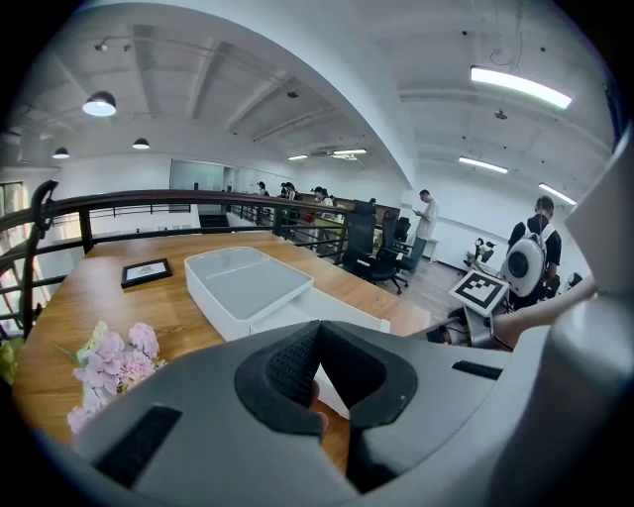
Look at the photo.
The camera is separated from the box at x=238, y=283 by 11.0 inches.
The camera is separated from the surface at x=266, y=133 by 188.1 inches.
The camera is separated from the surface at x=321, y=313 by 12.8 inches.
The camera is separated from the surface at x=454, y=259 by 164.8 inches.
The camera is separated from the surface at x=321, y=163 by 243.7 inches.
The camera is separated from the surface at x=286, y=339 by 3.1 inches.
